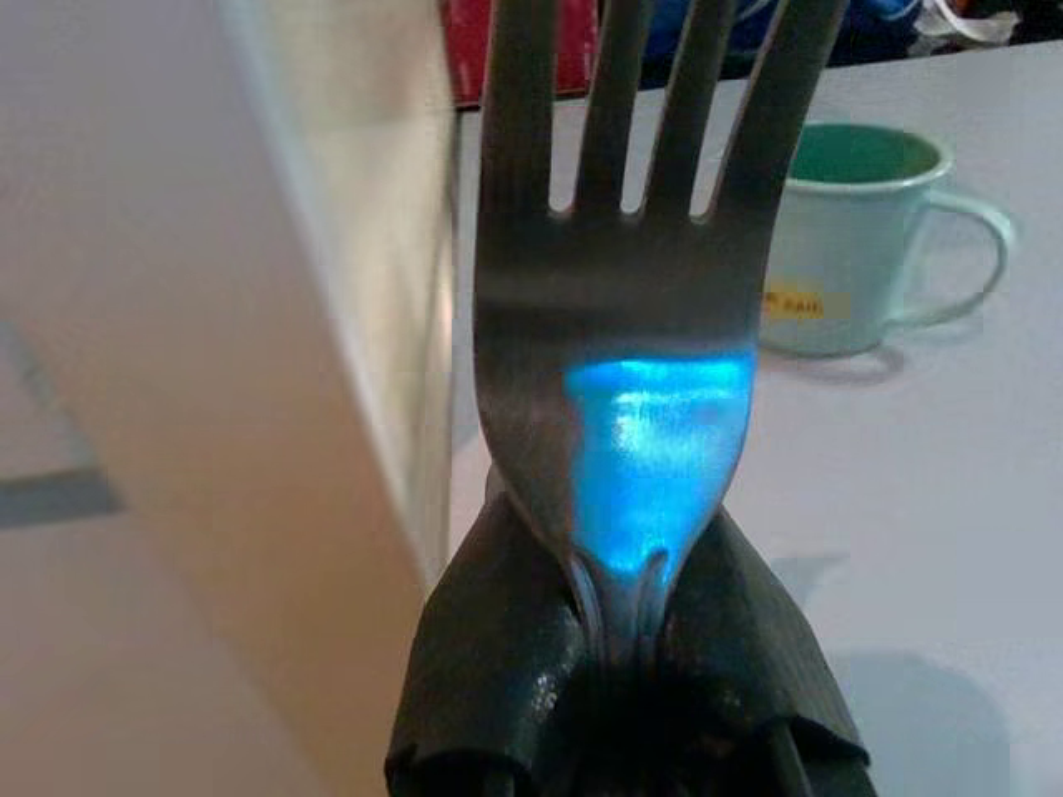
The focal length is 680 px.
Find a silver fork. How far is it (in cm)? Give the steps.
Location: (615, 316)
Endpoints: (475, 278), (754, 341)
Size in the image = sqrt((754 - 475)^2 + (341 - 278)^2) = 286 px
Physical size: about 3.3 cm
Distance = focal length * physical size / size in the image = 680 * 3.3 / 286 = 7.8 cm
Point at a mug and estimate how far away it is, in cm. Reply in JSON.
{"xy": [861, 191], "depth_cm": 24.9}
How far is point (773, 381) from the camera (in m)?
0.305
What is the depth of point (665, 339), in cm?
7.6
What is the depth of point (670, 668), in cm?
5.9
